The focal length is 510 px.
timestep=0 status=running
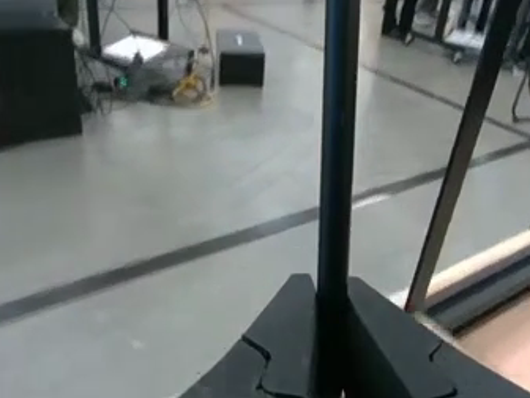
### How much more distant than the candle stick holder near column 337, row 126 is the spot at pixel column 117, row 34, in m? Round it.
Roughly 2.8 meters

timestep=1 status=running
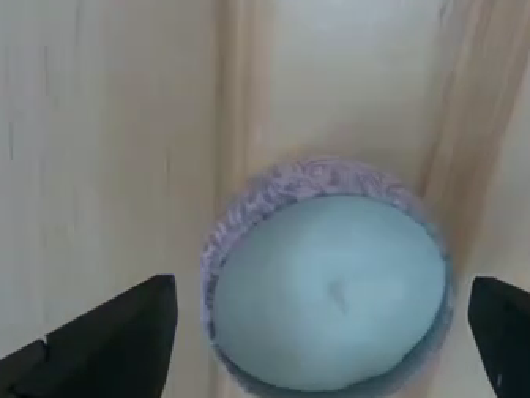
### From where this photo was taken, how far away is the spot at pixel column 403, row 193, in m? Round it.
Roughly 0.1 meters

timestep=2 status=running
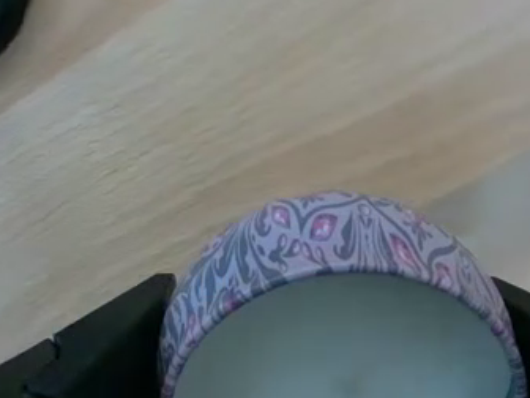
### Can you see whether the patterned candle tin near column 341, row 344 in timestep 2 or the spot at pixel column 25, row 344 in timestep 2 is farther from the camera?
The spot at pixel column 25, row 344 in timestep 2

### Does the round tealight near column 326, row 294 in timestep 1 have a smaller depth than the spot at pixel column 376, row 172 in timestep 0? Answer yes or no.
Yes

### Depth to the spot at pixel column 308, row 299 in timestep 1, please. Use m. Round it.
Roughly 0.1 meters

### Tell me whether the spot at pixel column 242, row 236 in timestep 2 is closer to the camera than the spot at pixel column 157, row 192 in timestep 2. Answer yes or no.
Yes

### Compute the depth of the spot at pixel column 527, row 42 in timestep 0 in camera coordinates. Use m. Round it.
Roughly 3.1 meters

